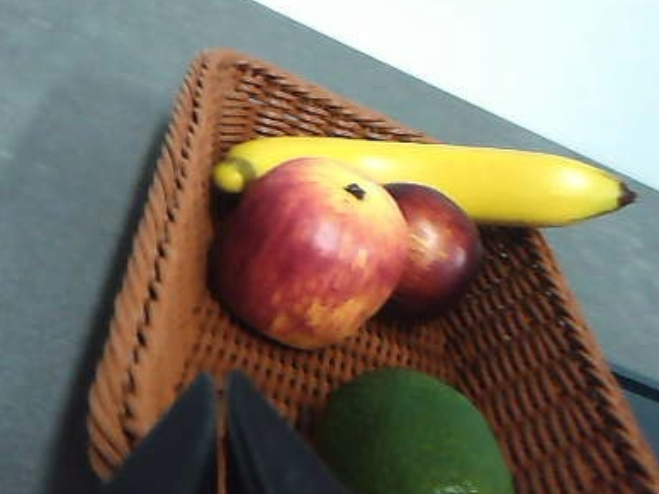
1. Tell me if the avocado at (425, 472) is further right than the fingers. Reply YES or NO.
YES.
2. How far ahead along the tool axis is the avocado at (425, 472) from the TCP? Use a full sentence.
The forward offset of the avocado at (425, 472) from the gripper's fingertips along the tool axis is 0.08 m.
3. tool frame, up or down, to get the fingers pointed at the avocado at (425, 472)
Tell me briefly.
It's down.
